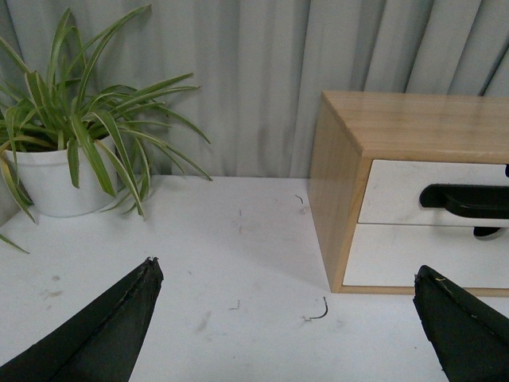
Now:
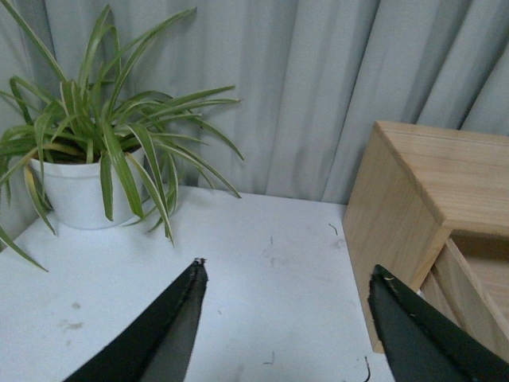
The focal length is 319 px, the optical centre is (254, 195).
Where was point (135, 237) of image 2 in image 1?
[111, 219]
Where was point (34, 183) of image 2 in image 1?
[11, 175]
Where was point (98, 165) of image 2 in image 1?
[67, 149]
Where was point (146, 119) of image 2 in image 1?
[114, 111]
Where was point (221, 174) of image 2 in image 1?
[191, 160]
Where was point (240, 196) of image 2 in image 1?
[211, 179]
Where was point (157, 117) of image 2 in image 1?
[123, 108]
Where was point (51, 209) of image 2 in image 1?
[31, 203]
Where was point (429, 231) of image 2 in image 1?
[357, 167]
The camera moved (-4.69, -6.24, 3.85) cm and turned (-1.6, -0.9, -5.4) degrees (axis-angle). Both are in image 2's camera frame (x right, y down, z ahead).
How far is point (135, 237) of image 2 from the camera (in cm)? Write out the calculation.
Match in image 1: (111, 219)
Lens distortion: small
With the camera's turn undone = (111, 219) rotated by (1.6, 0.9, 5.4) degrees = (116, 197)
Parallax in y = 197 - 237 = -40 px
Pixels from centre = 197 - 195 = 2 px
Depth = (focal length × move down - pixels from centre × move ahead) / parallax = (319 × (-6.24) - 2 × 3.85) / (-40) = (-1990.56 - 7.7) / (-40) = -1998.26 / (-40) = 50.0 cm
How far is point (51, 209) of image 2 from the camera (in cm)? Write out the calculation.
Match in image 1: (31, 203)
Lens distortion: small
With the camera's turn undone = (31, 203) rotated by (1.6, 0.9, 5.4) degrees = (39, 173)
Parallax in y = 173 - 209 = -36 px
Pixels from centre = 173 - 195 = -22 px
Depth = (focal length × move down - pixels from centre × move ahead) / parallax = (319 × (-6.24) - (-22) × 3.85) / (-36) = (-1990.56 - (-84.7)) / (-36) = -1905.86 / (-36) = 52.9 cm
